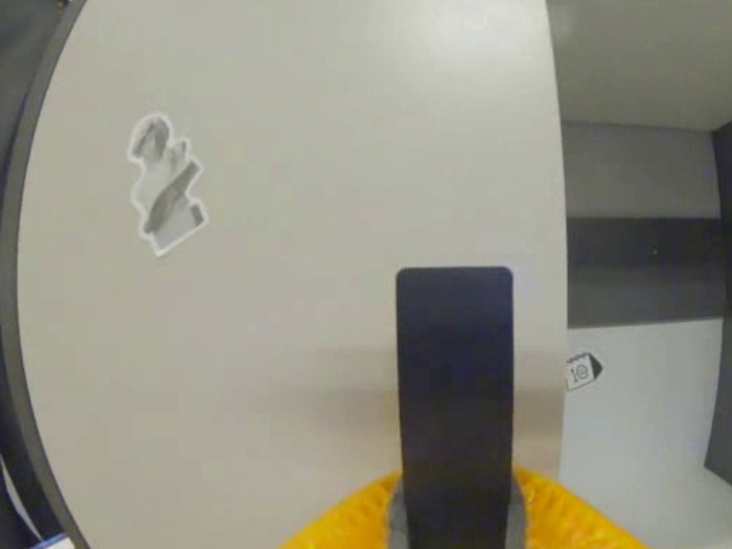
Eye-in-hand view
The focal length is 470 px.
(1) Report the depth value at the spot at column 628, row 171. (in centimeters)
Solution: 21.6 centimeters
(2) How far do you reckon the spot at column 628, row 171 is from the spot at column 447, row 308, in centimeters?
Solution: 18.4 centimeters
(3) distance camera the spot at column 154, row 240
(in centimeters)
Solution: 17.0 centimeters
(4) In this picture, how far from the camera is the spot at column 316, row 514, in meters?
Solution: 0.156 meters
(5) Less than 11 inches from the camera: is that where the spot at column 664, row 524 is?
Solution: yes
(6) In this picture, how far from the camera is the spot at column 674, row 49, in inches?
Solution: 4.6 inches
